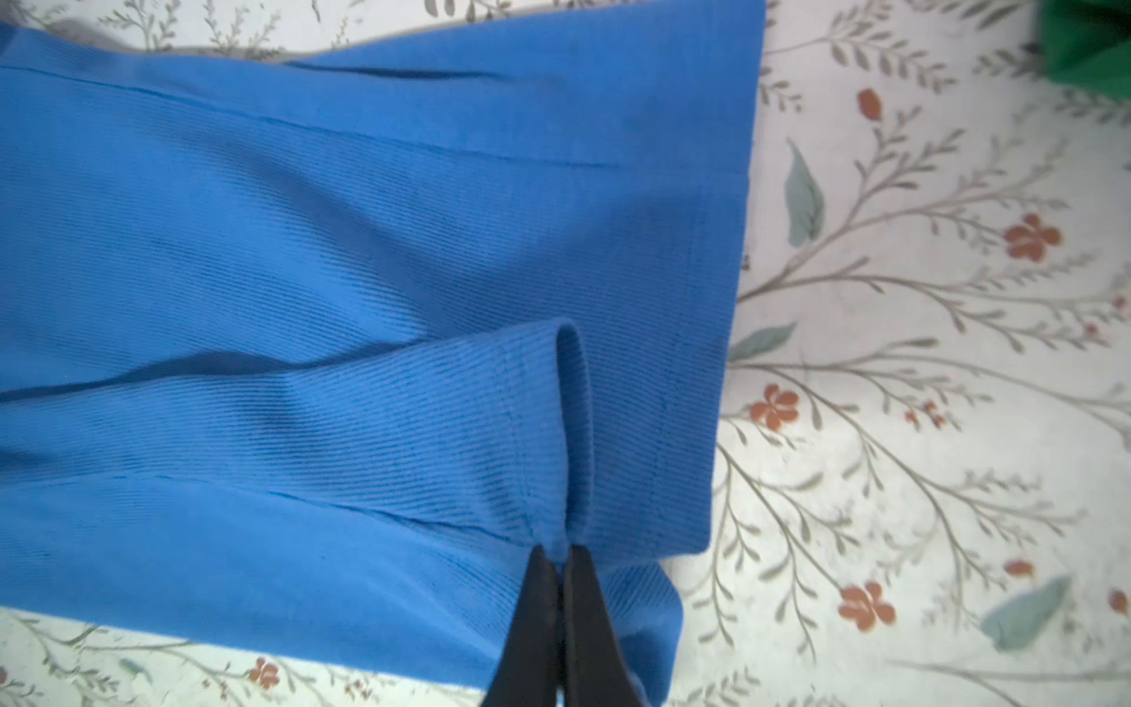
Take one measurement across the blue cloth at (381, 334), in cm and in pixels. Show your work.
True size ~ 22.9 cm
Edge pixels: (381, 42), (381, 669)
Apparent size = 669 - 42 = 627 px
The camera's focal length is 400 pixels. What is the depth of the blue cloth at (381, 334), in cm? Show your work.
Depth = focal length * true size / apparent size = 400 * 22.9 / 627 = 14.6 cm
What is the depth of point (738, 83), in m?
0.13
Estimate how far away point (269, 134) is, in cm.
14.8
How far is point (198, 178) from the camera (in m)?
0.15
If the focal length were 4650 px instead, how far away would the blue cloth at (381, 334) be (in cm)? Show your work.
Depth = focal length * true size / apparent size = 4650 * 22.9 / 627 = 169.8 cm
